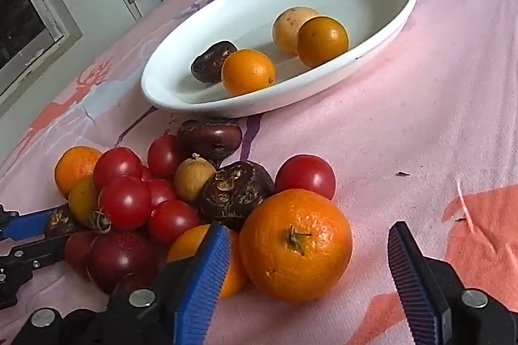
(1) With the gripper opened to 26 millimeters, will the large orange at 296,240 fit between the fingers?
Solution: Nope.
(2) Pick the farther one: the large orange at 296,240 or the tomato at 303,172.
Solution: The tomato.
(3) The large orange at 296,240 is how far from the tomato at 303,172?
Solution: 1.9 inches.
